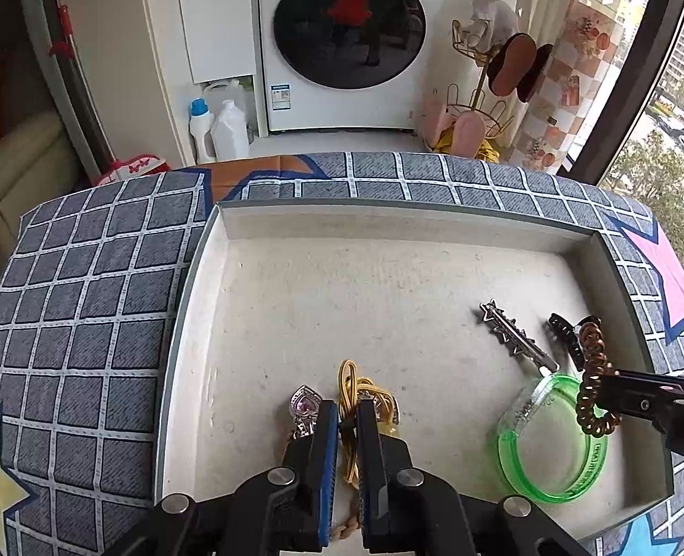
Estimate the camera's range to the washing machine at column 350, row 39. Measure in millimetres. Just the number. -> 939
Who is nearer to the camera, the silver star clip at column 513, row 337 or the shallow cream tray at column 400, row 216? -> silver star clip
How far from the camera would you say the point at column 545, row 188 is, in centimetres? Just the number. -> 29.6
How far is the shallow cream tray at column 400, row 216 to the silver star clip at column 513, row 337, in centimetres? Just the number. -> 10.6
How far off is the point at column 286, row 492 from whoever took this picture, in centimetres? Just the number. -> 6.4
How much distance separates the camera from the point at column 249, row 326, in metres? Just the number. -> 0.195
